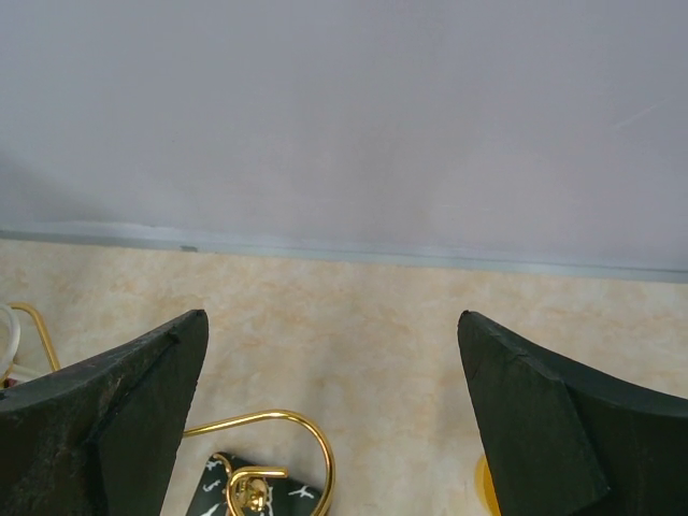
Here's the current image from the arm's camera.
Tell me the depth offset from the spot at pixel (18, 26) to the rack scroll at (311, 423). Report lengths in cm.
Roughly 12.3 cm.
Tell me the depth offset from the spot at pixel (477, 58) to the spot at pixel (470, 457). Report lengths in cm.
Roughly 13.0 cm.
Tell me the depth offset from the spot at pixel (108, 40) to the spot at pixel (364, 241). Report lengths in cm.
Roughly 21.6 cm.
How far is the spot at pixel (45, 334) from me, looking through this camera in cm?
Approximately 60.0 cm.
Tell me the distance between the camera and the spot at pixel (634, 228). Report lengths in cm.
Approximately 42.6 cm.
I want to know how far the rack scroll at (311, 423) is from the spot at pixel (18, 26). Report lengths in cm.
Roughly 45.2 cm.
